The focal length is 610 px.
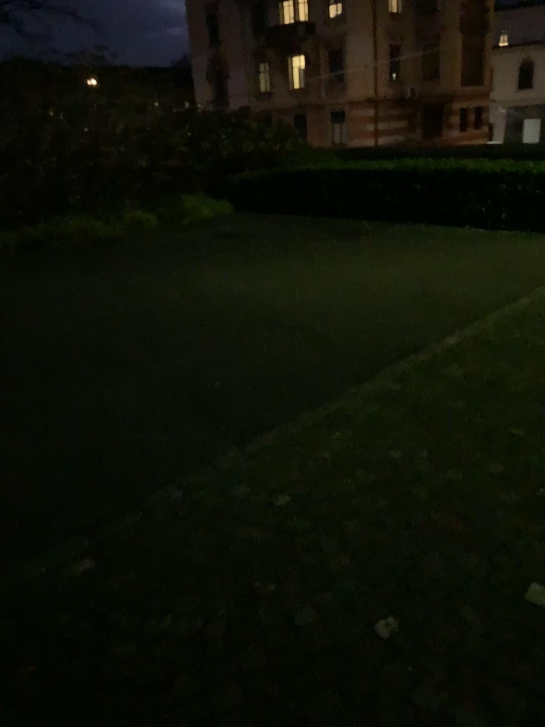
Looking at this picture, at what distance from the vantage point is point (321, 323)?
4539 mm

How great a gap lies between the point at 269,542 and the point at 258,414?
1061 mm

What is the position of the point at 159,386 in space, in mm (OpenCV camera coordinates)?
(-669, 183, 3629)

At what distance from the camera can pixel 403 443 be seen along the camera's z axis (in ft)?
9.22

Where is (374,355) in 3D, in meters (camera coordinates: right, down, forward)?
(0.66, 0.00, 3.90)

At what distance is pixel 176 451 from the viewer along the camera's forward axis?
288 cm

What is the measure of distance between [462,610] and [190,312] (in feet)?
11.7

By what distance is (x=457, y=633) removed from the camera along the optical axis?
5.77ft

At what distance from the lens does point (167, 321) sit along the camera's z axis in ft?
15.8

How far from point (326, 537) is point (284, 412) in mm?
1066

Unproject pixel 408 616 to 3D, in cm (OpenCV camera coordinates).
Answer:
(41, 78, 183)

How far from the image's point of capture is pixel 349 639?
69.4 inches

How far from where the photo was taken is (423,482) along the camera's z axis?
2494 mm

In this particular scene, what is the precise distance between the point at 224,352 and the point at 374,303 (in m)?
1.47

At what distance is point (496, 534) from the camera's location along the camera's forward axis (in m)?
2.17

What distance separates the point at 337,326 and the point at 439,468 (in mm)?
2017

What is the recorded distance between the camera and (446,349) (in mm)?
3914
